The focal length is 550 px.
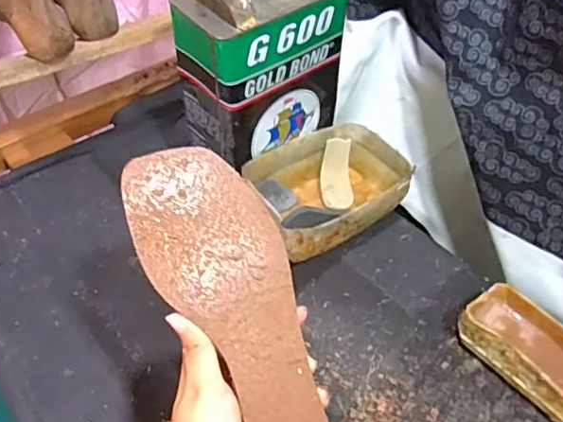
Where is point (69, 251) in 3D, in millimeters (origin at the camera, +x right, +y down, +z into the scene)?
(-246, 46, 621)

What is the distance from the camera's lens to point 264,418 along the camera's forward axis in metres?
0.329

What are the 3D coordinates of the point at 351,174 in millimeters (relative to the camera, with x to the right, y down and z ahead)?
(86, -47, 710)

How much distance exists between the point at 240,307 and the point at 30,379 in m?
0.284

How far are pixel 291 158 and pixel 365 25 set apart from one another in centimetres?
26.5

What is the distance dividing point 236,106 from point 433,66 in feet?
1.276

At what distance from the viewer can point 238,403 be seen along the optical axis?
32.6 centimetres

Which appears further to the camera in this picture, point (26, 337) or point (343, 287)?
point (343, 287)

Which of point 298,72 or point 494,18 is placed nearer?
point 298,72

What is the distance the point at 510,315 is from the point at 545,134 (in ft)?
0.739

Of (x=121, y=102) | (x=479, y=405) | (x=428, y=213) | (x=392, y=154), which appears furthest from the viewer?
(x=428, y=213)

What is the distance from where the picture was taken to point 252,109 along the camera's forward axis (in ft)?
1.917

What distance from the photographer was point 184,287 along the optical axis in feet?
1.093

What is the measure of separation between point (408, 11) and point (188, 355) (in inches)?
26.52

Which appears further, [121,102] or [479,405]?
[121,102]

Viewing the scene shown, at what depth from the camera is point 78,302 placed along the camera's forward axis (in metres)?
0.572

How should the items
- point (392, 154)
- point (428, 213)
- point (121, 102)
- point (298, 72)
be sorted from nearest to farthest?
point (298, 72) → point (392, 154) → point (121, 102) → point (428, 213)

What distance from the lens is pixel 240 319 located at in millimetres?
337

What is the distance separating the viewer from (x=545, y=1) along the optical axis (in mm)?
606

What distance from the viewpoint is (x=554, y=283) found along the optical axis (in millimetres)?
721

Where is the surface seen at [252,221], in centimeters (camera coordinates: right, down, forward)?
(-2.0, 0.7, 35.4)

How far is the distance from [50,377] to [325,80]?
43.9 cm

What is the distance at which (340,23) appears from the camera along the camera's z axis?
58.8 cm
